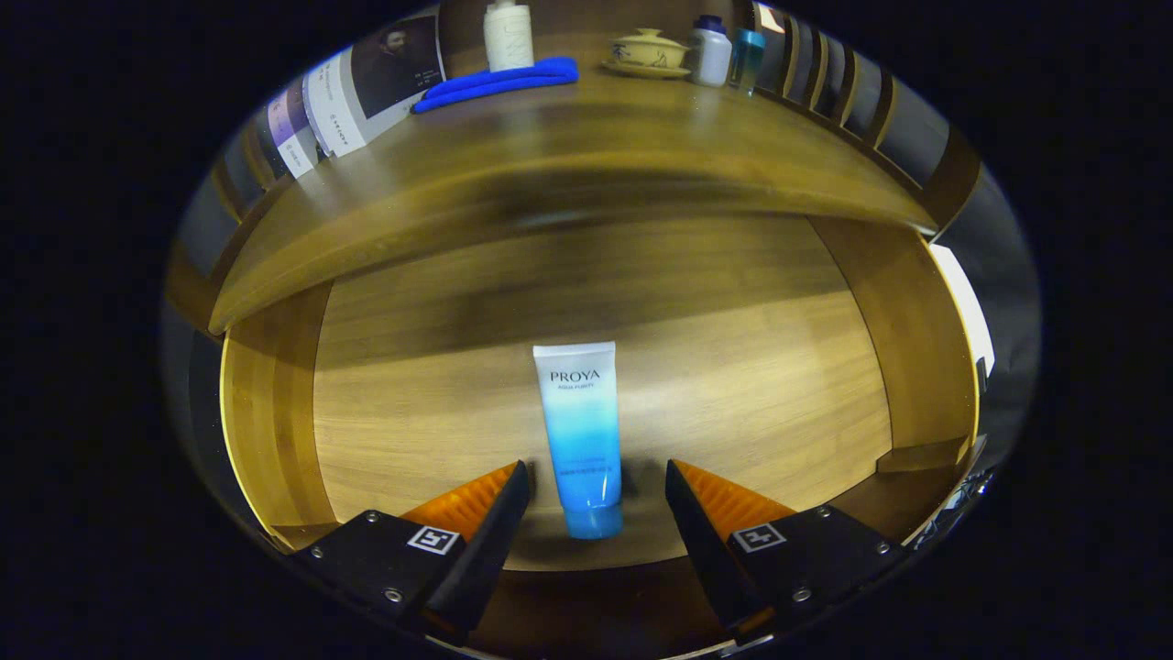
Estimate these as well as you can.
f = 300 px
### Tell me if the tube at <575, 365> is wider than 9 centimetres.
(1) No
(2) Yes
(1)

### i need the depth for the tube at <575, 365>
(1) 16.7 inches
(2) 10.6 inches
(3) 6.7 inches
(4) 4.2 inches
(3)

